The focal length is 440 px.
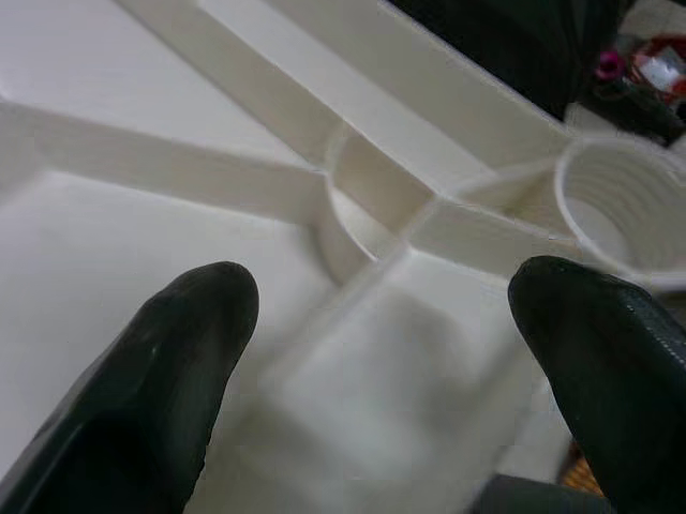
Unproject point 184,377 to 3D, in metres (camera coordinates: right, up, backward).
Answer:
(-0.024, -0.018, -0.063)

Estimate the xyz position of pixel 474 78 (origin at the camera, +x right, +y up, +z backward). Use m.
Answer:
(0.052, 0.073, -0.179)

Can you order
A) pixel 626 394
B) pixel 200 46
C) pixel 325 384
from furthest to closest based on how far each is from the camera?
pixel 200 46, pixel 325 384, pixel 626 394

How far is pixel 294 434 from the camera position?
0.366 ft

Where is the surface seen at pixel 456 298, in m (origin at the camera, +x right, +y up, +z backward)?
(0.035, -0.013, -0.139)

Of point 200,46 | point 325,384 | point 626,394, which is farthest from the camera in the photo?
point 200,46

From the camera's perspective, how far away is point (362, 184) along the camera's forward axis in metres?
0.155

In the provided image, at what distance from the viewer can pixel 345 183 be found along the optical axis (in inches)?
6.21

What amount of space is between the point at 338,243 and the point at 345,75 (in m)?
0.090

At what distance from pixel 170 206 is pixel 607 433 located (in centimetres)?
13.2

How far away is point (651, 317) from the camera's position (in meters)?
0.064

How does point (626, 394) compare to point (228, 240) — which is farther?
point (228, 240)

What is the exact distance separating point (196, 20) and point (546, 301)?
168 millimetres

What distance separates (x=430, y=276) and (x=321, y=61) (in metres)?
0.111

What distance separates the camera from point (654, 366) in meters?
0.059

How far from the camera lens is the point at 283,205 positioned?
145 mm

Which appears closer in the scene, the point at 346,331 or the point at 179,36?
the point at 346,331

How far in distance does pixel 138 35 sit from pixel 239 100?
2.17 inches

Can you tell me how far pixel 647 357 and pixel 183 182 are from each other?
5.19 inches

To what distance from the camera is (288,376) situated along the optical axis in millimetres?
118

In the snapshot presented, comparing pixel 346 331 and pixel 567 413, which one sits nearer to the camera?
pixel 567 413

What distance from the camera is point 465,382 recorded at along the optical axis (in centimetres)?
12.5

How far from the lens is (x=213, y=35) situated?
0.561 ft
